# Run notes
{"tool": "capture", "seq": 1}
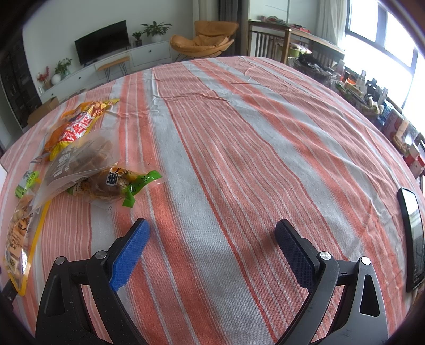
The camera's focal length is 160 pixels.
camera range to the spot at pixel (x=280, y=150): 16 cm
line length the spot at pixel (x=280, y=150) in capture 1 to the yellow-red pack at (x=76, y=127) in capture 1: 28 cm
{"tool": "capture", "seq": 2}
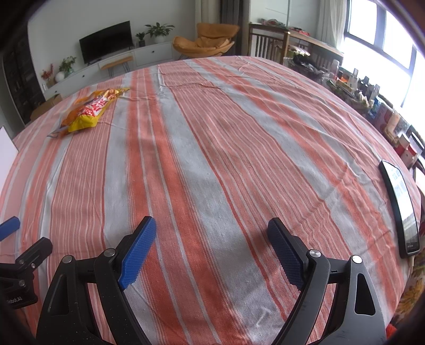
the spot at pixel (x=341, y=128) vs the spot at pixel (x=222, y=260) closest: the spot at pixel (x=222, y=260)
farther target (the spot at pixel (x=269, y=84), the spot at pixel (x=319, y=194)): the spot at pixel (x=269, y=84)
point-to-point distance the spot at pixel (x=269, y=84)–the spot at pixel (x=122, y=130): 31 cm
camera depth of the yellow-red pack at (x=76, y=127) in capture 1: 18 cm
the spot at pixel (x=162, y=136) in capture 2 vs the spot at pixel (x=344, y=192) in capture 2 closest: the spot at pixel (x=344, y=192) in capture 2
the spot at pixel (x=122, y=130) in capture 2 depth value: 20 cm
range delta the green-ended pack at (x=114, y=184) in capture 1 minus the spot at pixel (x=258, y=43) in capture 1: -138 cm
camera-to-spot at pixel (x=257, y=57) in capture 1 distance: 43 cm
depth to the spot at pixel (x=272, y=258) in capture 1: 10 cm
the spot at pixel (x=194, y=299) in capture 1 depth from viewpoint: 8 cm
